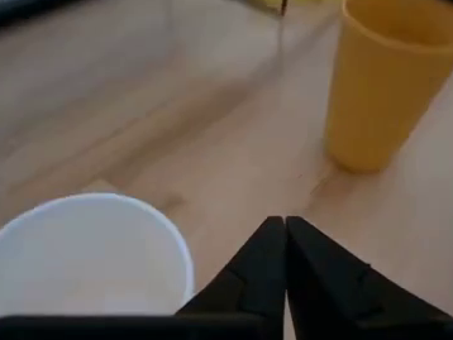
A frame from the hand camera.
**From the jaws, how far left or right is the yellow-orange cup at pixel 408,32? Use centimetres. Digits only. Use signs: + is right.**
10.6

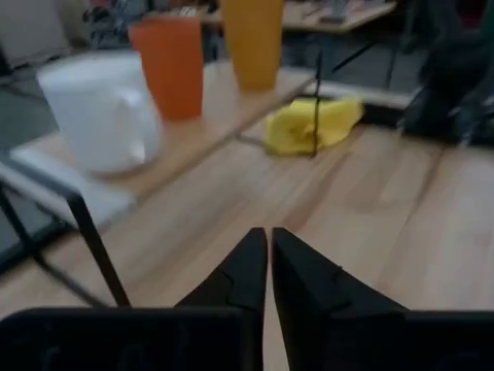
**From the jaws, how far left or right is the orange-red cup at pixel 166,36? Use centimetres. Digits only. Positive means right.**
-9.2

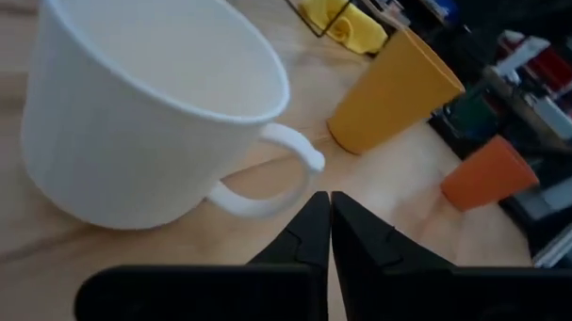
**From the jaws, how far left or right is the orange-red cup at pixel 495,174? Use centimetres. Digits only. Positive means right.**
24.4

